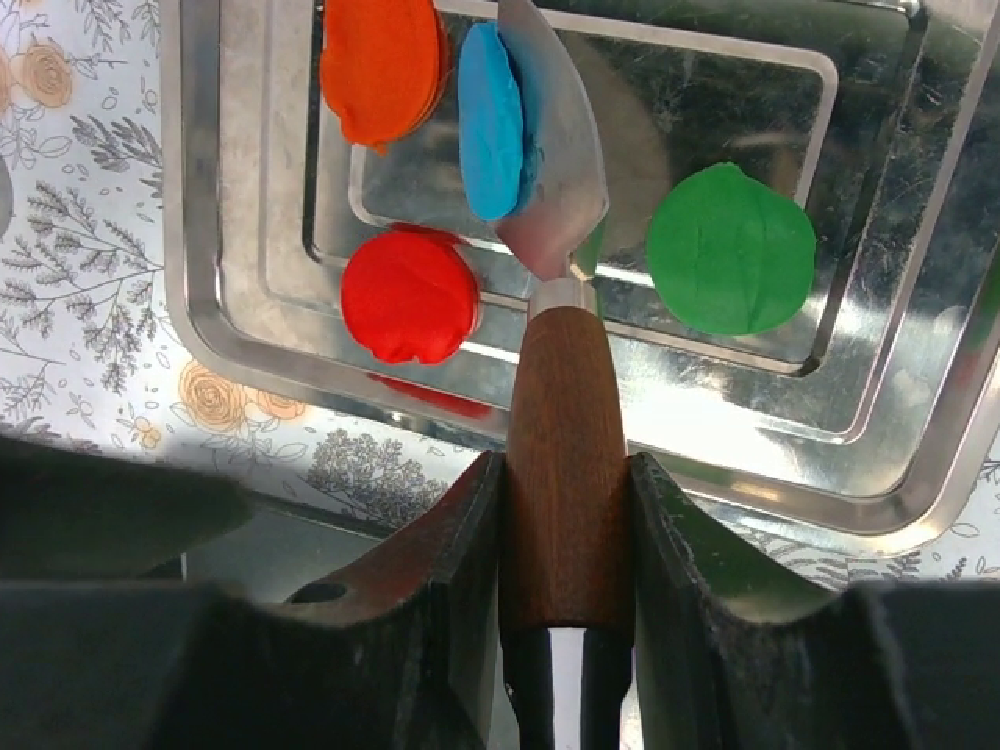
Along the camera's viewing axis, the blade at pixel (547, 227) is 22 centimetres out.
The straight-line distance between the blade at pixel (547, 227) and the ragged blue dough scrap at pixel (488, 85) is 5 centimetres.
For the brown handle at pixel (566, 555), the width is 2 centimetres.
